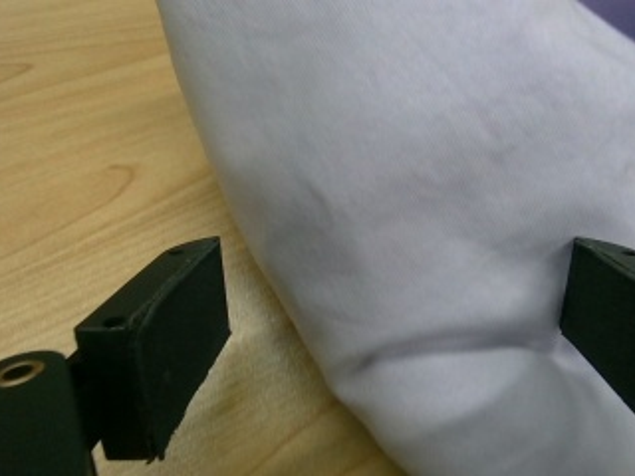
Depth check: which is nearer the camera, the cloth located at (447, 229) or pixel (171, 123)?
the cloth located at (447, 229)
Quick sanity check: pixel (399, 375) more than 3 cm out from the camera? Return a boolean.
true
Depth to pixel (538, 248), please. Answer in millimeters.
88 mm
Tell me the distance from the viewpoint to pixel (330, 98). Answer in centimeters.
8.3 cm
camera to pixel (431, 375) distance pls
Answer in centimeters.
8.2 cm
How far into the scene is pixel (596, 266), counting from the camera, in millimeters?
79 mm
